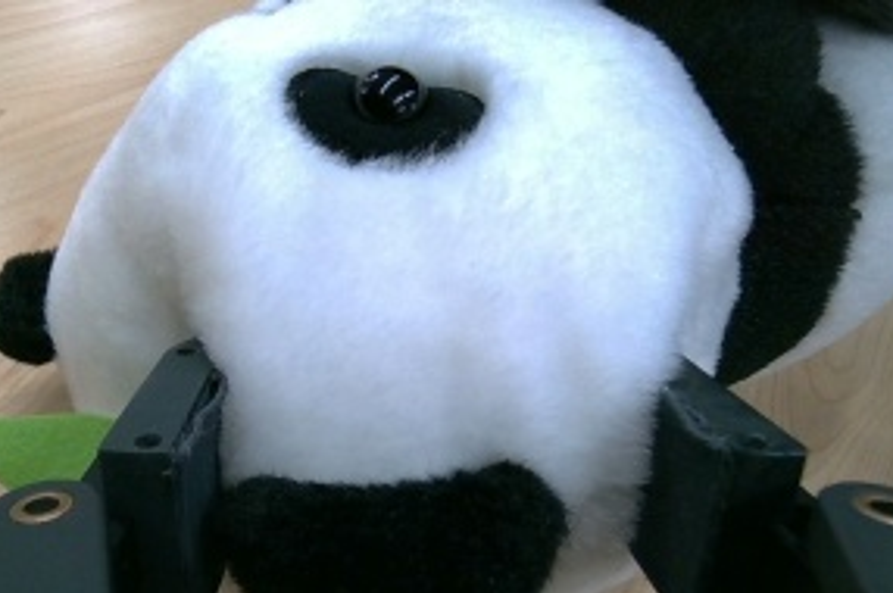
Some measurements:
Q: If the round black ear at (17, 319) slid into the toy panda, which way would the toy panda get knocked from the camera's view, left or right?
A: right
Q: One statement says the round black ear is right of the image centre; another says it is left. Which should be accepted, the second or the first?
A: the second
Q: To push the green felt leaf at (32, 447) toward the glossy black eye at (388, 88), should I put my hand on the right or left side of the green felt leaf, as seen from the camera?
A: left
Q: When adding a border on one side to centre the green felt leaf, which side is left without a border, left or right?
A: right
Q: By the rule that equal-sized things look smaller with distance, which of two equal-sized objects at these positions would seem smallest, the glossy black eye or the round black ear?
A: the round black ear
Q: A list sorted from nearest to farthest from the camera puts the toy panda before the round black ear. Is that order correct or wrong?
A: correct
